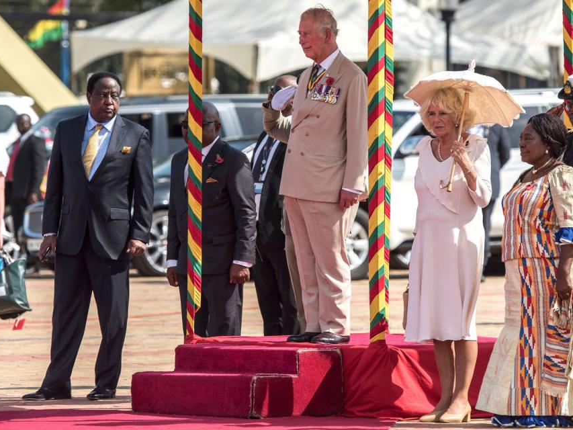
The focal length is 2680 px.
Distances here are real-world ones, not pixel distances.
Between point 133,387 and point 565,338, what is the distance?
3041 mm

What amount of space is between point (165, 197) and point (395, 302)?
5.33 meters

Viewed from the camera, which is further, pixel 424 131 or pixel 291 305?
pixel 424 131

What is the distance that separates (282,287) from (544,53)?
23716 mm

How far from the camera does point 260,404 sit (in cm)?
1487

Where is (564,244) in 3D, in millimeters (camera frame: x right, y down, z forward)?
(1439, 155, 13879)

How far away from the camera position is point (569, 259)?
1390 centimetres

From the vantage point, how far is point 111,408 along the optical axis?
16.2m

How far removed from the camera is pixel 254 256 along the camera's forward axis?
1750 centimetres

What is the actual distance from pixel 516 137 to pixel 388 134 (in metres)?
16.4

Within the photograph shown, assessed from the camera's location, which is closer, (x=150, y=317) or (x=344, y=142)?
(x=344, y=142)

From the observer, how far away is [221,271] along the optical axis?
1752cm

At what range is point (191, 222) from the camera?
1692cm

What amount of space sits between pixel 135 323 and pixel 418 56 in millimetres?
17861

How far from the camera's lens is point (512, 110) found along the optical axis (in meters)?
15.3

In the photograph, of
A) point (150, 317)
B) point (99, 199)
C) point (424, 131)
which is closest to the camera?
point (99, 199)

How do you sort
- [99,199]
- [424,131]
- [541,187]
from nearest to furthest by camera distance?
[541,187], [99,199], [424,131]

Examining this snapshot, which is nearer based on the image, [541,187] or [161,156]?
[541,187]

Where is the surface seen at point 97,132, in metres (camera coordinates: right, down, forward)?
(-1.24, -0.54, 17.60)

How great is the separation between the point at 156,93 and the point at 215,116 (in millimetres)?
41516

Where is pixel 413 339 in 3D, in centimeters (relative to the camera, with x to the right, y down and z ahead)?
(70, 69, 1481)

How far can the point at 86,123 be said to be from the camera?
17629 mm

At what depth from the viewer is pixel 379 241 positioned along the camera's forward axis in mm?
15725
